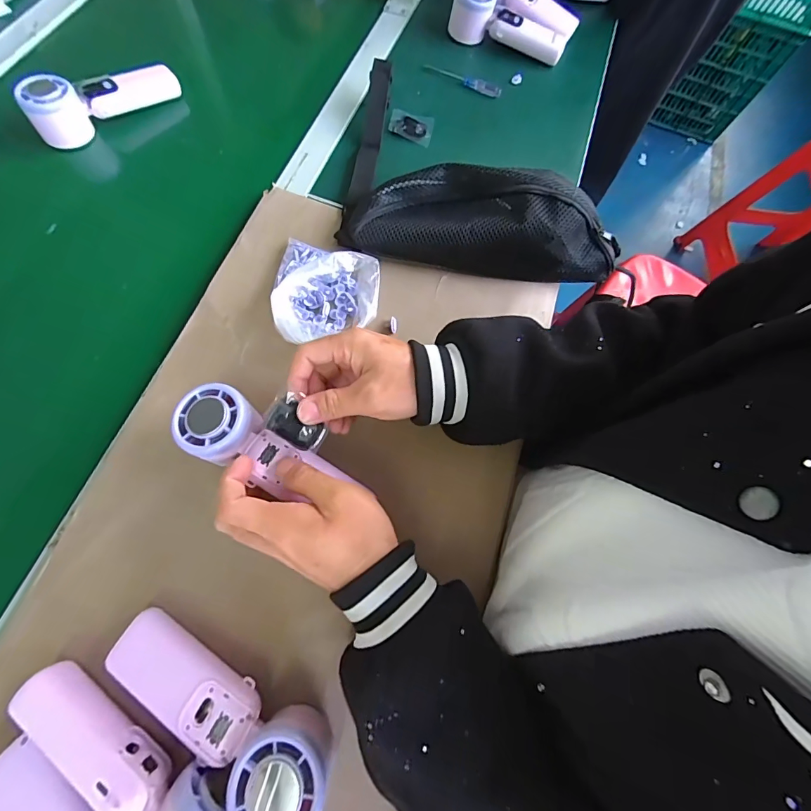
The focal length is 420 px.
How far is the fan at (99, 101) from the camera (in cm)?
49.3
